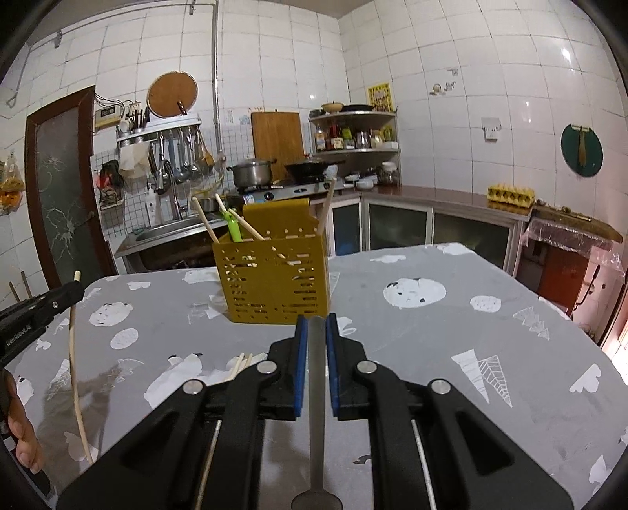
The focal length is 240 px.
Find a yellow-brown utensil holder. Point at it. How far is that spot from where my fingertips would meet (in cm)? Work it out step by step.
Where the fingertips would meet: pixel (316, 324), depth ~ 12.9 cm
Yellow-brown utensil holder: pixel (275, 280), depth ~ 32.3 cm
Ahead = object depth - fingertip depth = 32.3 - 12.9 = 19.4 cm
Right of the fingertips ~ -5.4 cm
Down from the fingertips ~ -0.6 cm
Straight-line distance = sqrt(ahead**2 + right**2 + down**2) = sqrt(19.4**2 + (-5.4)**2 + (-0.6)**2) = 20.1 cm
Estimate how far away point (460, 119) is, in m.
1.320
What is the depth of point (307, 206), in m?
0.360
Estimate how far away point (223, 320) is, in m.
0.361
